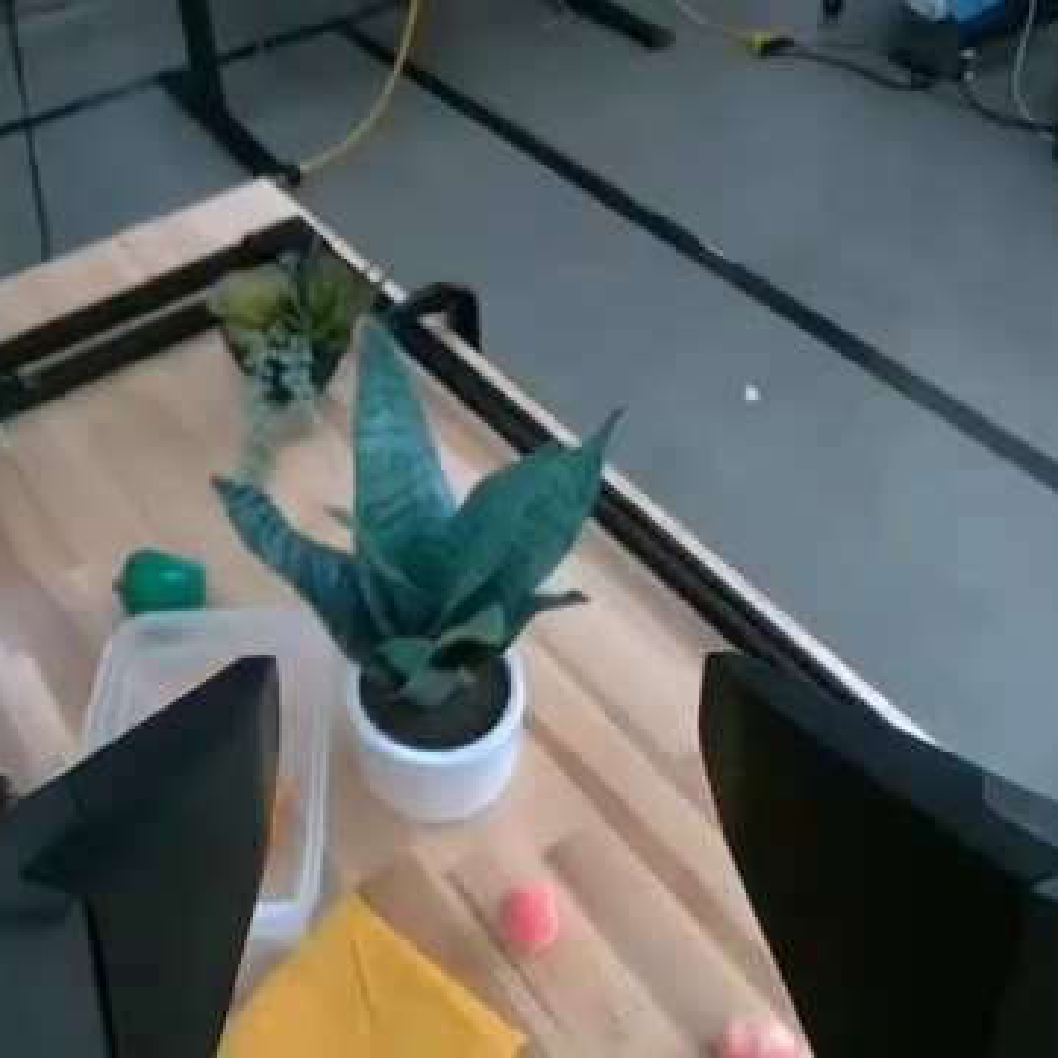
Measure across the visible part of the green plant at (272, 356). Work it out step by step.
Real size ≈ 8.6 cm
Endpoints: (225, 333), (328, 384)
Size in pixels = √((328 - 225)² + (384 - 333)²) = 115 px
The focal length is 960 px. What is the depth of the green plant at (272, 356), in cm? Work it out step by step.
Depth = focal length · real size / size in pixels = 960 · 8.6 / 115 = 71.8 cm
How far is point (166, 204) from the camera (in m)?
2.540
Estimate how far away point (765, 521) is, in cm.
177.4
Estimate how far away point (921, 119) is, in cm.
271.5
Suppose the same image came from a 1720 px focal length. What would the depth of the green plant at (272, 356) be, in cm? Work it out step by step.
Depth = focal length · real size / size in pixels = 1720 · 8.6 / 115 = 128.6 cm
